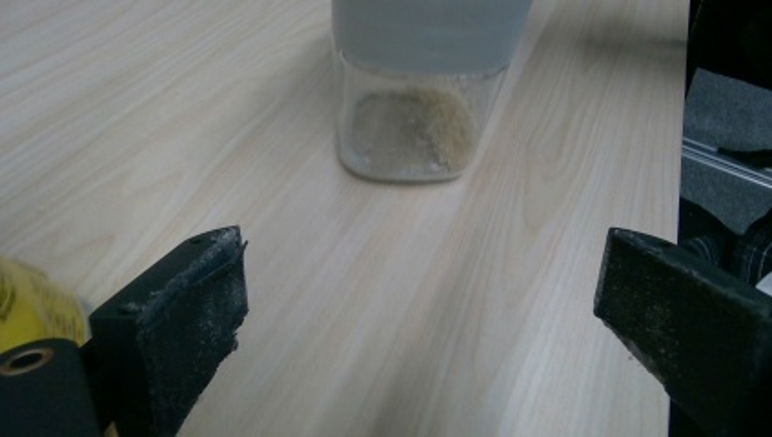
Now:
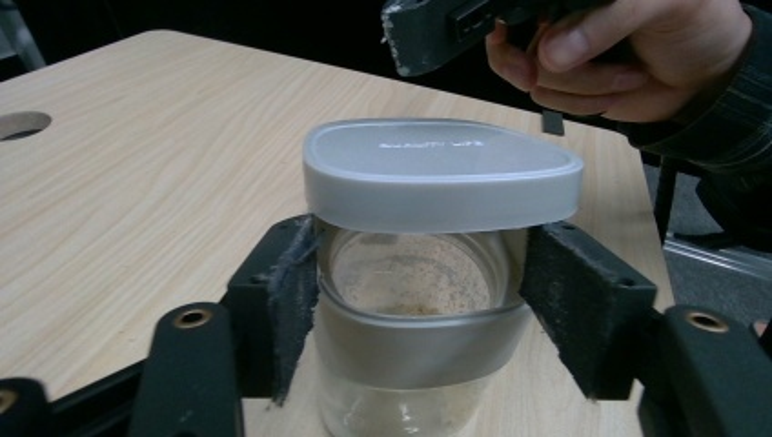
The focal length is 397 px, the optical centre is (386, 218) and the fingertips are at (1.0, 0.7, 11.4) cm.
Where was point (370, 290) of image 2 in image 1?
out of view
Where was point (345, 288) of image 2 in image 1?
out of view
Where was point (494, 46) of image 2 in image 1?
out of view
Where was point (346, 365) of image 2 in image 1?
[351, 33]
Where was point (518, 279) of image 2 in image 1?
out of view
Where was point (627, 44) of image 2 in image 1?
out of view
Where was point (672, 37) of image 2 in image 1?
out of view
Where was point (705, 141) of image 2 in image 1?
out of view
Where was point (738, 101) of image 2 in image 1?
out of view
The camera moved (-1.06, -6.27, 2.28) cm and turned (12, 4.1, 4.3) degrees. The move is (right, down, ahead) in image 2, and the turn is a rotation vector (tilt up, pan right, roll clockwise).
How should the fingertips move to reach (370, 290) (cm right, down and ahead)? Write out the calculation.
In image 1: out of view, so can't triangulate
Estimated depth ≈ 9.7 cm
Right of the camera = (x - centre x) · depth / focal length = (370 - 386) · 9.7 / 397 = -0.4 cm
Down from the camera = (y - centre y) · depth / focal length = (290 - 218) · 9.7 / 397 = 1.8 cm
Offset = (right, down, depth) - fingertips = (-0.4, 1.8, 9.7) - (1.0, 0.7, 11.4) = (-1.4, 1.1, -1.7) cm
Is that point where the fingertips would close? yes
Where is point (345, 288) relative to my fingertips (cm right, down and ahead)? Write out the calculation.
In image 1: out of view, so can't triangulate
Estimated depth ≈ 9.8 cm
Right of the camera = (x - centre x) · depth / focal length = (345 - 386) · 9.8 / 397 = -1.0 cm
Down from the camera = (y - centre y) · depth / focal length = (288 - 218) · 9.8 / 397 = 1.7 cm
Offset = (right, down, depth) - fingertips = (-1.0, 1.7, 9.8) - (1.0, 0.7, 11.4) = (-2.0, 1.0, -1.6) cm
Is that point where the fingertips would close? yes
